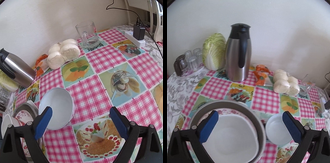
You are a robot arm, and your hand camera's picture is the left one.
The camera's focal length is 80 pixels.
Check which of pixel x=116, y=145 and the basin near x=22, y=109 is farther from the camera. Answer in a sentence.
The basin near x=22, y=109 lies farther out.
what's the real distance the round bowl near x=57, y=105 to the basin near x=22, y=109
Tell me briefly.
approx 16.6 cm
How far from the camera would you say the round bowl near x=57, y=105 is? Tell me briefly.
Depth: 20.9 cm.
